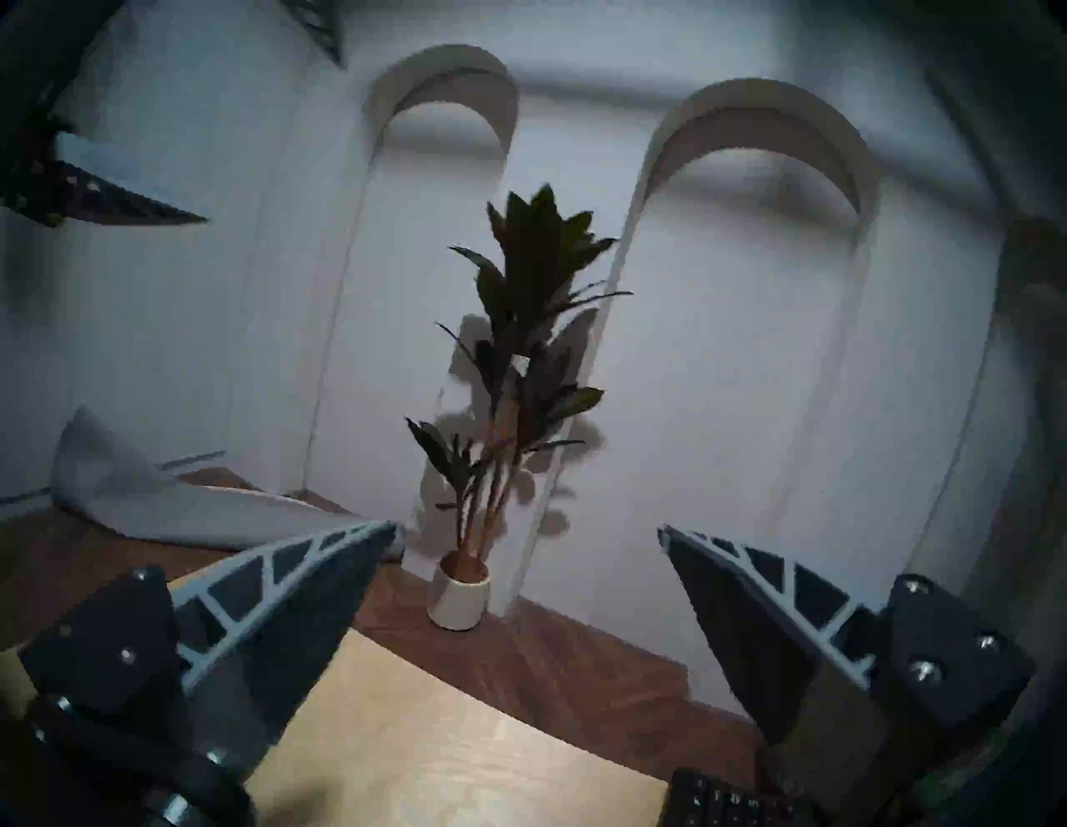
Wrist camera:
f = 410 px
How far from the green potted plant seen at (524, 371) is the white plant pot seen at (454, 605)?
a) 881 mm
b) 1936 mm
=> a)
